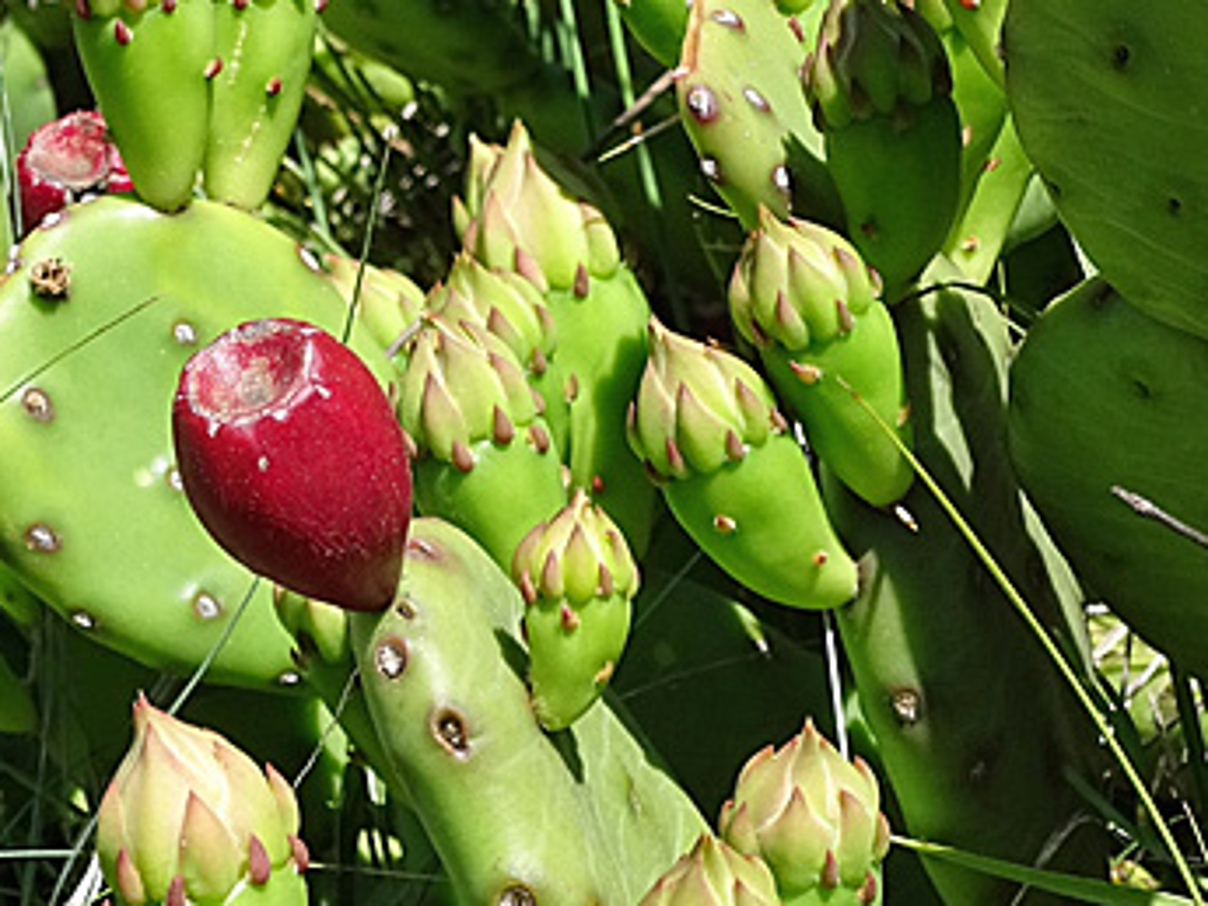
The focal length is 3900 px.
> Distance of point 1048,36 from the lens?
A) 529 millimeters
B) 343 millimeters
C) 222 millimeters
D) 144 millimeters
A
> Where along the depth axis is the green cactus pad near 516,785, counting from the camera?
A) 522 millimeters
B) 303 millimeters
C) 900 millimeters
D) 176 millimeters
A
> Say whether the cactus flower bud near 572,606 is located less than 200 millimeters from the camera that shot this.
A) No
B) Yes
A
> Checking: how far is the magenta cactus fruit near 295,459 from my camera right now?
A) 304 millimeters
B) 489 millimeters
B
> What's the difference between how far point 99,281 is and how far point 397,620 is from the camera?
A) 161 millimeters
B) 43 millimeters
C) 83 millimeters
C
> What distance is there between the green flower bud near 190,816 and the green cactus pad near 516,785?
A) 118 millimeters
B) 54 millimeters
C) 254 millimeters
B
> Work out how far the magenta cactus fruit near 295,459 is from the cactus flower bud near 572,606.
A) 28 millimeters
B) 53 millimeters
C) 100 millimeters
B
